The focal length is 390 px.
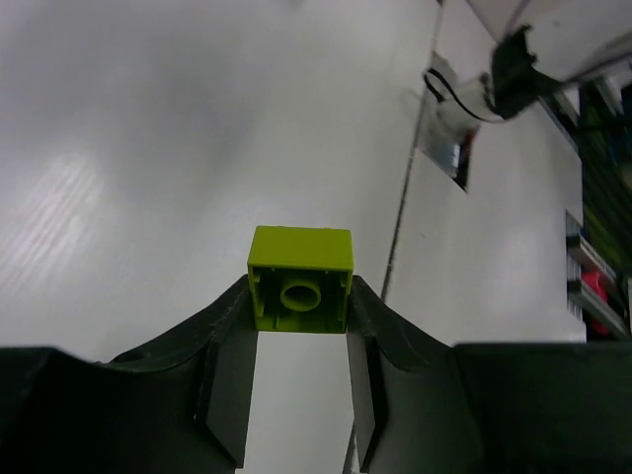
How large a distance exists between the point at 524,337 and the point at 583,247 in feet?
1.118

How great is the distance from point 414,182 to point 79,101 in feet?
1.292

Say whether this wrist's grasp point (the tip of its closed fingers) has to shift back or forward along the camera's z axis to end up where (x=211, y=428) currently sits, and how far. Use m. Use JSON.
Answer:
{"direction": "back", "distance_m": 0.070}

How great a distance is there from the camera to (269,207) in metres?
0.375

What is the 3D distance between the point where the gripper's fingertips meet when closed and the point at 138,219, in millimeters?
202

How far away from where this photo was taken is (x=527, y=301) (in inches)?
26.57

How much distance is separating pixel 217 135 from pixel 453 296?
0.374 meters

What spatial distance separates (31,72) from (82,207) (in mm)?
101

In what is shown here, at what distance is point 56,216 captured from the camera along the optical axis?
0.264m

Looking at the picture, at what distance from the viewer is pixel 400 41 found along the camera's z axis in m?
0.578

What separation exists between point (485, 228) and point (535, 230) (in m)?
0.201

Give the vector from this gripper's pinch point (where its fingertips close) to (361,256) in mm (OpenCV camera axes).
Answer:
(55, 3, 293)

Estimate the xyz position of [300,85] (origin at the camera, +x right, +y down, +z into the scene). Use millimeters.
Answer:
(-21, -170, 432)

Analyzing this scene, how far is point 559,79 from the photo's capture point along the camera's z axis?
18.48 inches

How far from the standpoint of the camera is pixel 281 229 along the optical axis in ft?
0.418

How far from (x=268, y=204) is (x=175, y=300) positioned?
12.5cm

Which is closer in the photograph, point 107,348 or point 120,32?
point 107,348

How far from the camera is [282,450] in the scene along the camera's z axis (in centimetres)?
33.7

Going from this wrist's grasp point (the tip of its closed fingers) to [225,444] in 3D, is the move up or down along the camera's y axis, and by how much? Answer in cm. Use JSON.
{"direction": "down", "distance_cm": 3.0}

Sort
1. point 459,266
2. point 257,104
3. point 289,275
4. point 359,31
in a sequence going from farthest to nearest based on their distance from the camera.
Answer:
point 459,266 → point 359,31 → point 257,104 → point 289,275

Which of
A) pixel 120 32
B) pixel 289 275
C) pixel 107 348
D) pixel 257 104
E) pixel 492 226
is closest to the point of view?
pixel 289 275

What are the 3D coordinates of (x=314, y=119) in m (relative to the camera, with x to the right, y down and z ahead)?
(-0.006, -0.132, 0.435)

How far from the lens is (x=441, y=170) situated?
578 mm

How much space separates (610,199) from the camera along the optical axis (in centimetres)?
418.3

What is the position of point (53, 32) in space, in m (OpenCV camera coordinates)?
(-0.197, -0.152, 0.284)

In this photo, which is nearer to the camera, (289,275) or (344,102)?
(289,275)
